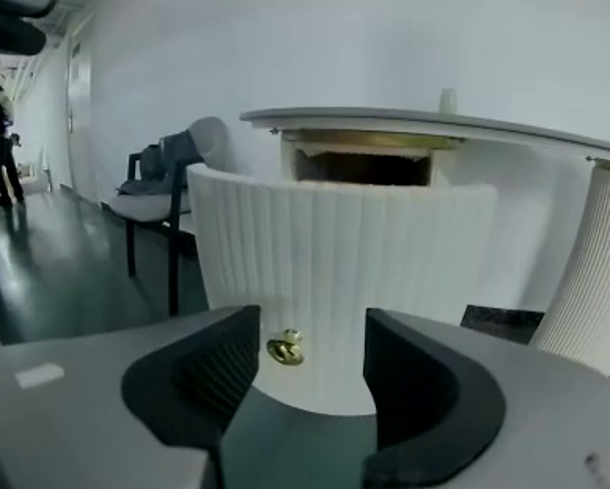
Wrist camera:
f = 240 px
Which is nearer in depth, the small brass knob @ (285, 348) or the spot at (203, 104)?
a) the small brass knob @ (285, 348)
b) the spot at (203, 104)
a
